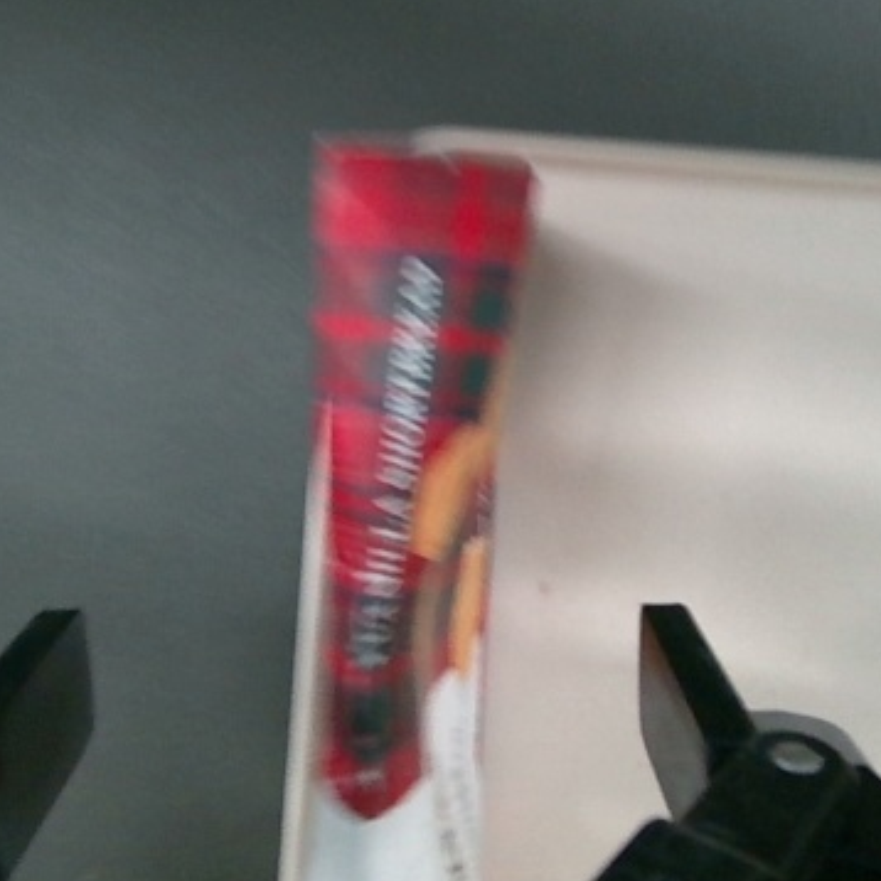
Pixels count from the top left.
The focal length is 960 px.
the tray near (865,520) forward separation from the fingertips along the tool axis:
4.6 in
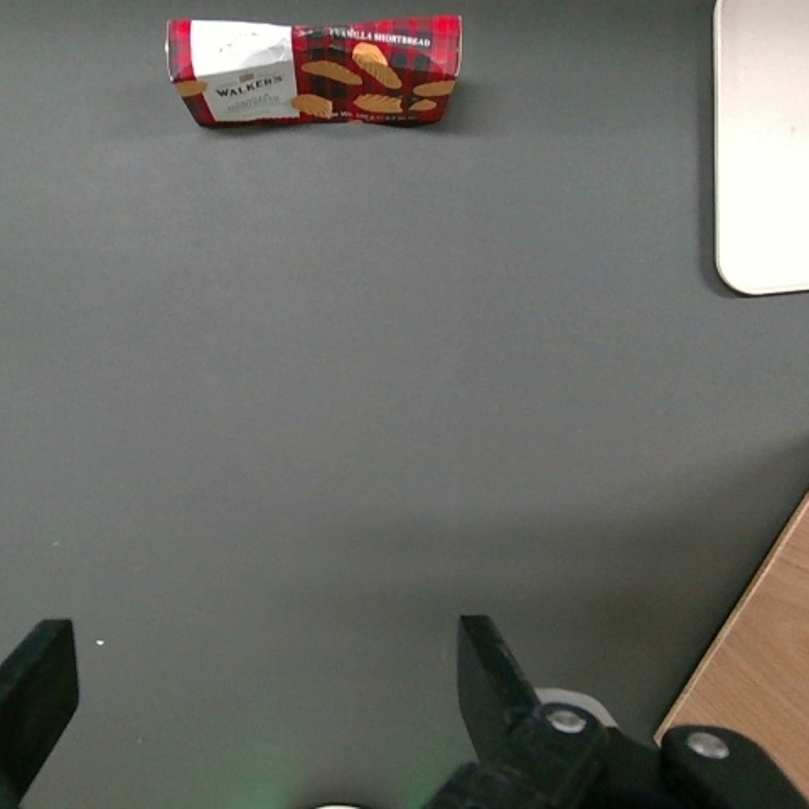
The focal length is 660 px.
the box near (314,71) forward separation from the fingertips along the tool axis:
13.6 in
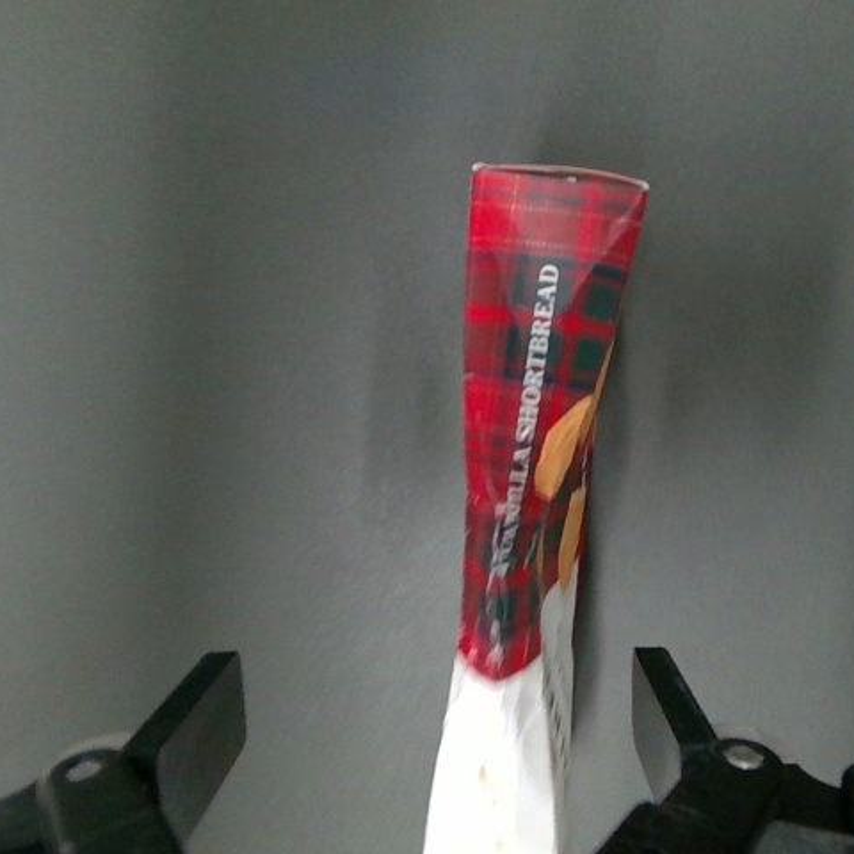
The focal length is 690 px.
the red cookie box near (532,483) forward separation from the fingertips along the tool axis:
0.6 in
